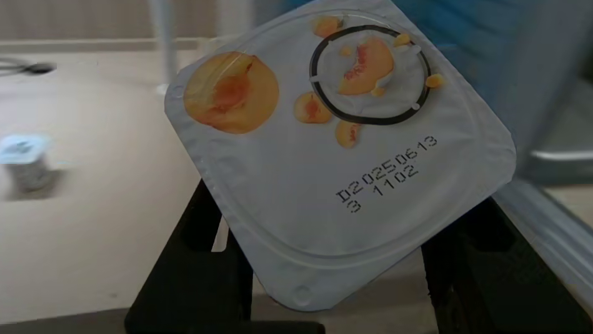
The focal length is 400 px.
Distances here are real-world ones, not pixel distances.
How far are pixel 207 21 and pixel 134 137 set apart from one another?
16.02 inches

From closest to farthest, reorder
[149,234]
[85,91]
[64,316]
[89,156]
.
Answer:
[64,316], [149,234], [89,156], [85,91]

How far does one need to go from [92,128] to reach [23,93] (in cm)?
20.6

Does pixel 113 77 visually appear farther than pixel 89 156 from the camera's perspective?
Yes

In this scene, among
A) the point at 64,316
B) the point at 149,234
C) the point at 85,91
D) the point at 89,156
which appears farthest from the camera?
the point at 85,91

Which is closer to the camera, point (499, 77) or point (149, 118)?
point (499, 77)

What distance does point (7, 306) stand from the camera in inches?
18.04

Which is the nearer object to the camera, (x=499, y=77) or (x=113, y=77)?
(x=499, y=77)

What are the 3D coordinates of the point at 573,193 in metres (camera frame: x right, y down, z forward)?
(0.467, 0.045, 0.678)

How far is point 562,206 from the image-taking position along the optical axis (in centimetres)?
53.3

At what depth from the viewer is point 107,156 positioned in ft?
2.173

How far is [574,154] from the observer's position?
0.665m

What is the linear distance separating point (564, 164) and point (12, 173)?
33.53 inches

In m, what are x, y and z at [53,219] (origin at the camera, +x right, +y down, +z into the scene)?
(-0.333, 0.071, 0.556)

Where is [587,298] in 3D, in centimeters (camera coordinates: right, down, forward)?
(34.8, 15.8, 48.7)

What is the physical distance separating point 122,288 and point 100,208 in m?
0.144

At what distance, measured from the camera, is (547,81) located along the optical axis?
1.593ft

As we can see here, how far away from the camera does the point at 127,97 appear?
805 mm

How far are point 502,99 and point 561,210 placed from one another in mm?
165

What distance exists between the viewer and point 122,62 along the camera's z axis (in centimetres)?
91.6

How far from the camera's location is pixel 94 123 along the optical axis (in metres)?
0.730

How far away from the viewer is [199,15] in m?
0.961

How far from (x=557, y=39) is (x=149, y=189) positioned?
0.575 meters
